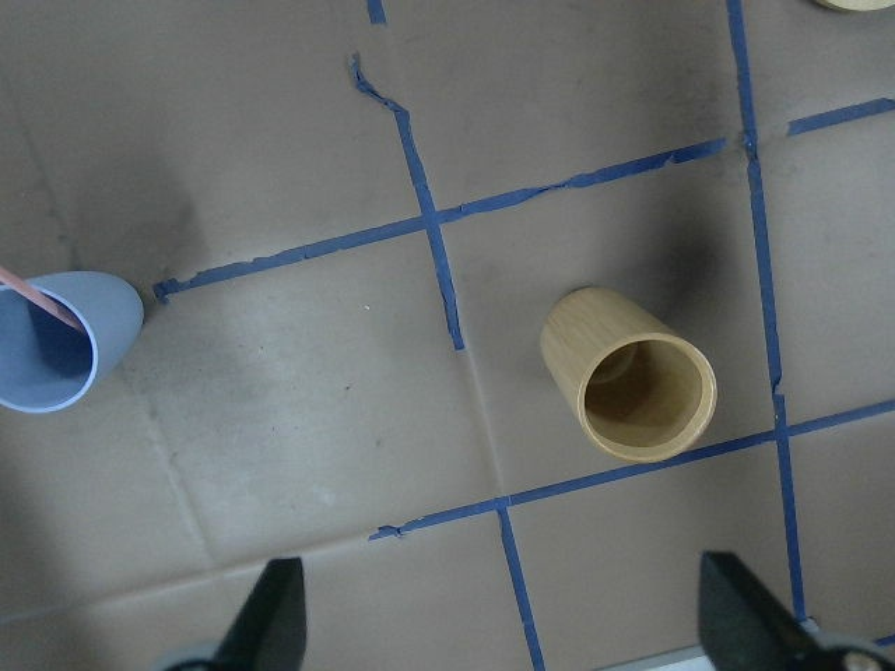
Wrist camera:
Q: What is the depth value of the cup at 63,343, in centimetres? Reply in plain English.
A: I'd estimate 44.6 cm.
Q: To center the gripper's aim on the cup at 63,343, which vertical direction in the camera picture? Reply in plain English.
A: Up, in the camera frame.
Q: What's the horizontal offset of the cup at 63,343 from the tool tip in this view, in centimetres? Reply in plain English.
A: Around 28.1 cm to the left.
